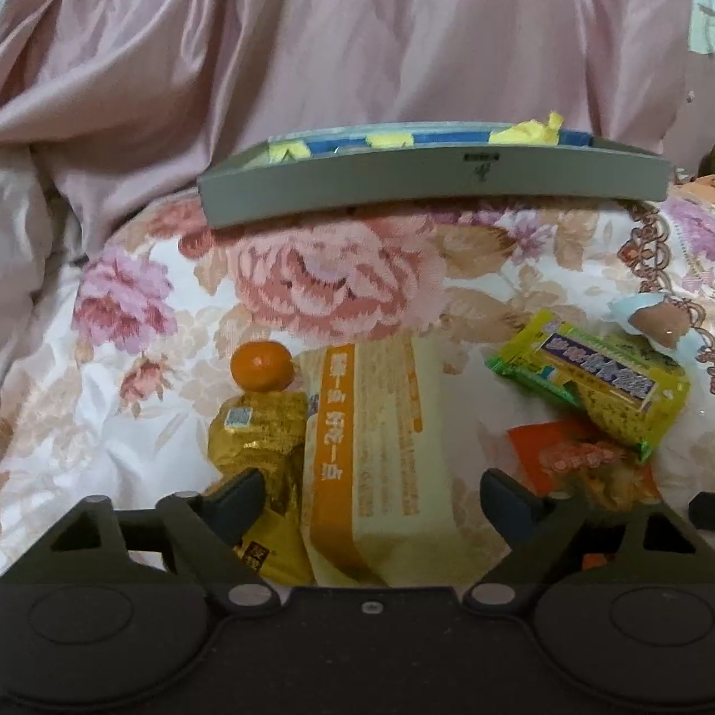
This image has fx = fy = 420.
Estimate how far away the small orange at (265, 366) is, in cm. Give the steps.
Real size ≈ 3.7 cm
Endpoints: (230, 369), (294, 364)
Size in pixels = √((294 − 230)² + (369 − 364)²) = 64 px
Distance = focal length × real size ÷ size in pixels = 420 × 3.7 ÷ 64 = 24.3 cm
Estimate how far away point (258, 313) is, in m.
0.280
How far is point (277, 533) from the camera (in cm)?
15.5
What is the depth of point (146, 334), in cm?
27.2
